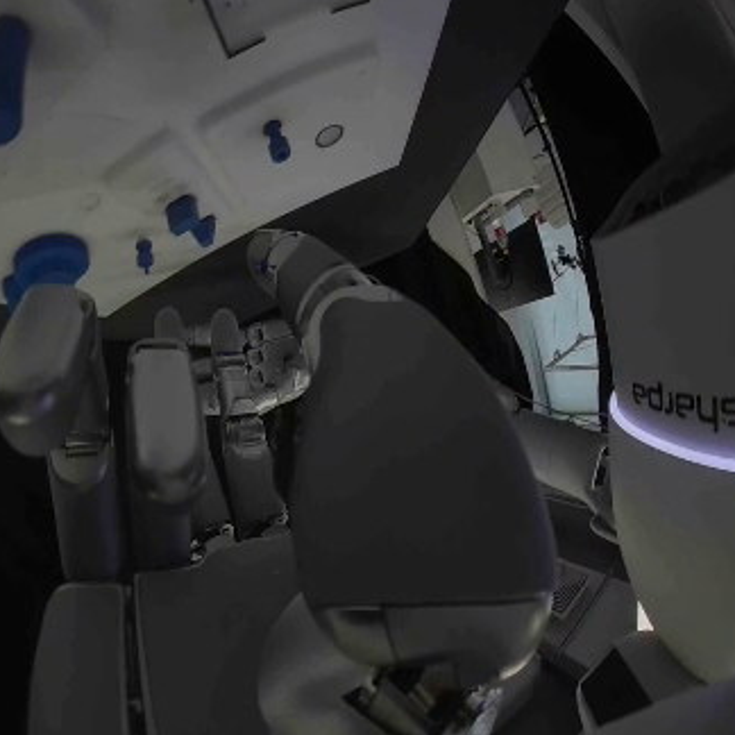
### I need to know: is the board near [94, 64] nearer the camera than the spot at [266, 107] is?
yes

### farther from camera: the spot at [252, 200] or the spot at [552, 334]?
spot at [552, 334]

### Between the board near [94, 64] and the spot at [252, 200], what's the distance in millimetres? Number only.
175

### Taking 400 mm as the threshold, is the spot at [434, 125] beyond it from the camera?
no

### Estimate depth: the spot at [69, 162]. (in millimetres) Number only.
92

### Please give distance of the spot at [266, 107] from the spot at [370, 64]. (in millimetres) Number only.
68

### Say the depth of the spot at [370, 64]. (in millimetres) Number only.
153

